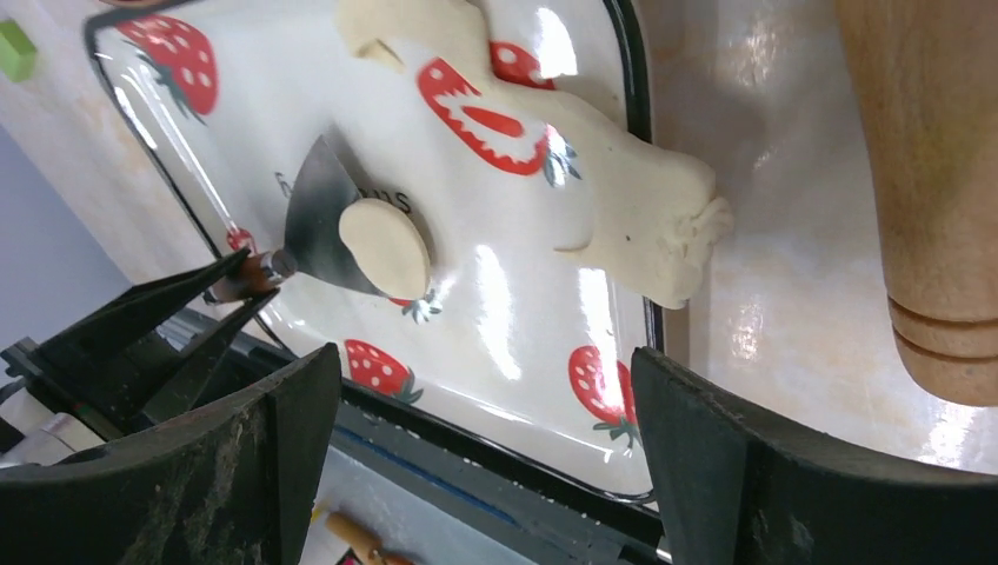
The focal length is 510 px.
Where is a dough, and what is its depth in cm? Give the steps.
Location: (379, 234)
Opposite edges: (358, 200), (419, 298)
Size in the image = sqrt((419 - 358)**2 + (298 - 200)**2) = 115 px
Actual size ~ 6.0 cm
Depth = focal length * actual size / size in the image = 510 * 6.0 / 115 = 26.6 cm
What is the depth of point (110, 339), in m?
0.260
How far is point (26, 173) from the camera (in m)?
0.666
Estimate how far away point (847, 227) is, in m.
0.138
